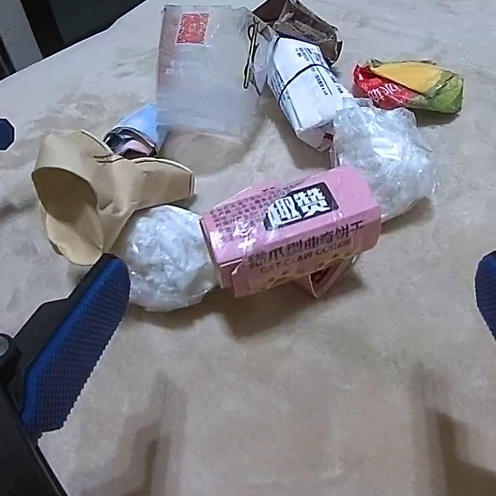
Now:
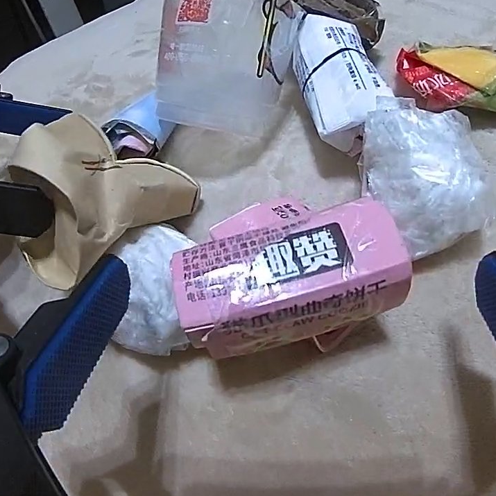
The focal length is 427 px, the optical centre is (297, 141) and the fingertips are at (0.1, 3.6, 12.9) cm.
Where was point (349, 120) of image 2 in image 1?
[320, 119]
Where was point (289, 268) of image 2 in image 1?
[293, 214]
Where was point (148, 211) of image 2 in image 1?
[151, 195]
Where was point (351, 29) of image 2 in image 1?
[316, 49]
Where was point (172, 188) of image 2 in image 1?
[170, 175]
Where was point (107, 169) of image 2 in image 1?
[114, 161]
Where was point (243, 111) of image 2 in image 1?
[233, 116]
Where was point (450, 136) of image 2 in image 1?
[401, 126]
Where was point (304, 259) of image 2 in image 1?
[303, 207]
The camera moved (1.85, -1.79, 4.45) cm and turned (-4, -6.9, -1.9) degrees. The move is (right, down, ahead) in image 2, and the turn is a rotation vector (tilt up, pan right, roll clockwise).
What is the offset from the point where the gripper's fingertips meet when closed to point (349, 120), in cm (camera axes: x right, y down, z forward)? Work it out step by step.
Same point in image 1: (320, 119)
Lens distortion: small
Without the rotation = (320, 119) rotated by (4, 6.9, 1.9) degrees = (374, 90)
Parallax in y = 90 - 120 = -30 px
Pixels from centre = 90 - 141 = -51 px
Depth = (focal length * move down - pixels from centre * move ahead) / parallax = (427 * (-1.79) - (-51) * 4.45) / (-30) = (-764.33 - (-226.95)) / (-30) = -537.38 / (-30) = 17.9 cm
Right of the camera = (x - centre x) * depth / focal length = (349 - 297) * 17.9 / 427 = 2.2 cm
Down from the camera = (y - centre y) * depth / focal length = (120 - 141) * 17.9 / 427 = -0.9 cm
Offset = (right, down, depth) - fingertips = (2.2, -0.9, 17.9) - (0.1, 3.6, 12.9) = (2.1, -4.5, 5.0) cm
If I closed now, would that point be between the fingertips? no
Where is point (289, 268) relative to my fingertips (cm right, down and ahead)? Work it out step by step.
Same point in image 1: (293, 214)
Lens distortion: small
Without the rotation = (293, 214) rotated by (4, 6.9, 1.9) degrees = (342, 185)
Parallax in y = 185 - 268 = -83 px
Pixels from centre = 185 - 141 = 44 px
Depth = (focal length * move down - pixels from centre * move ahead) / parallax = (427 * (-1.79) - 44 * 4.45) / (-83) = (-764.33 - 195.8) / (-83) = -960.13 / (-83) = 11.6 cm
Right of the camera = (x - centre x) * depth / focal length = (289 - 297) * 11.6 / 427 = -0.2 cm
Down from the camera = (y - centre y) * depth / focal length = (268 - 141) * 11.6 / 427 = 3.5 cm
Offset = (right, down, depth) - fingertips = (-0.2, 3.5, 11.6) - (0.1, 3.6, 12.9) = (-0.3, -0.1, -1.3) cm
If I closed now, would that point be between the fingertips? yes
